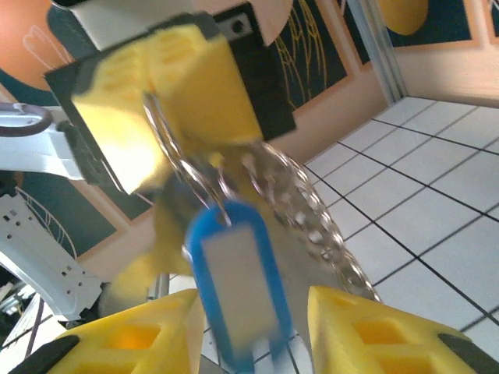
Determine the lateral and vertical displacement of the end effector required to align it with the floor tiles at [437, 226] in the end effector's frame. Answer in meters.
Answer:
right: 0.250; down: 0.154
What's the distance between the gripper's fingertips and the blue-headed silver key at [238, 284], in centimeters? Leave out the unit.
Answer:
1.2
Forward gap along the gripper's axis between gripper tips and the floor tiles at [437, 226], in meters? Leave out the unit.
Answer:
0.278
